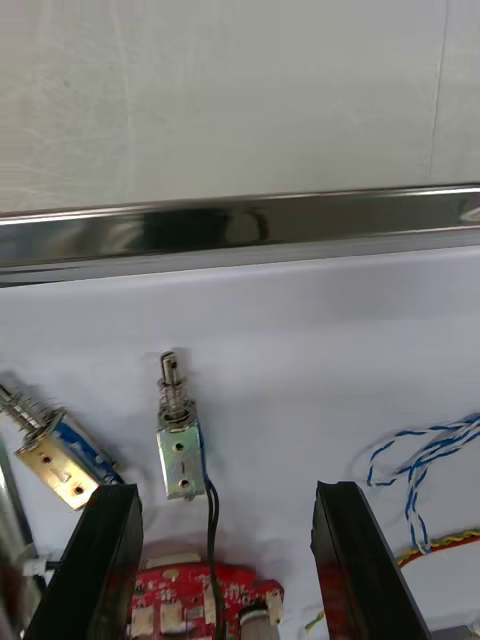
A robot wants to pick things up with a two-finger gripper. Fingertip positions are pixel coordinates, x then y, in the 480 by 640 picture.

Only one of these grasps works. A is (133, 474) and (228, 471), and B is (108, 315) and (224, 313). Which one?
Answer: A

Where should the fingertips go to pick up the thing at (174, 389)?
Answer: [[126, 431], [230, 418]]

